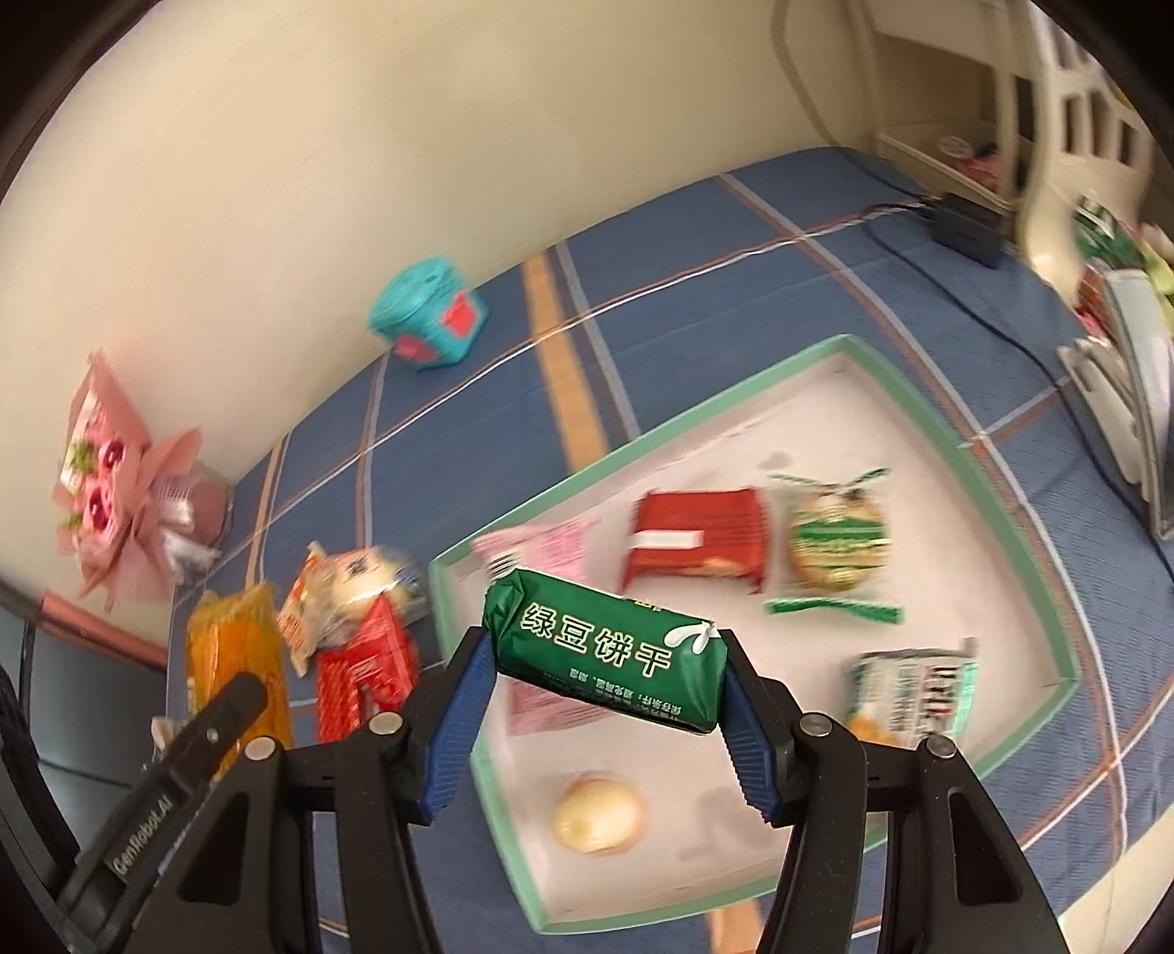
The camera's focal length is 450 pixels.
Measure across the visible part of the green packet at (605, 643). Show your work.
Physical size ≈ 2.7 cm
Opposite edges: (588, 702), (619, 596)
Size in pixels = √((619 - 588)² + (702 - 596)²) = 110 px
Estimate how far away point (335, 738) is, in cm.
27.1
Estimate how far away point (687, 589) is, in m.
0.228
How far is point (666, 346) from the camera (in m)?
0.297
